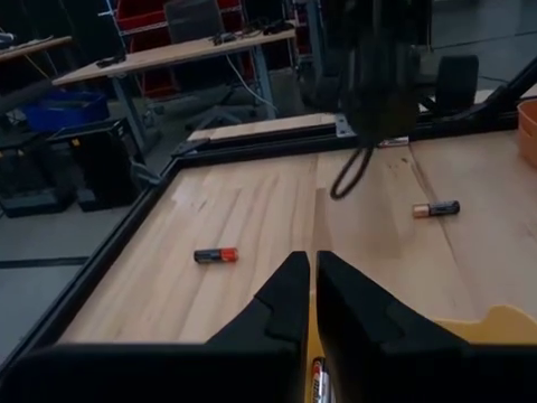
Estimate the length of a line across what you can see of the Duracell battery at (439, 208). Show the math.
Physical size: about 4.9 cm
Edges: (412, 211), (459, 206)
Size in the image = sqrt((459 - 412)^2 + (211 - 206)^2) = 47 px
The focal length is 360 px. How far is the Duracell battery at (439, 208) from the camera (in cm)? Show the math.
Distance from the camera = focal length * physical size / size in the image = 360 * 4.9 / 47 = 37.5 cm
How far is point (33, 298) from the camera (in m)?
1.79
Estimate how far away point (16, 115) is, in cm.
330.5
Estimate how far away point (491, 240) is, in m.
0.36
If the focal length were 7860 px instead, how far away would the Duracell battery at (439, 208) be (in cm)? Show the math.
Distance from the camera = focal length * physical size / size in the image = 7860 * 4.9 / 47 = 819.4 cm
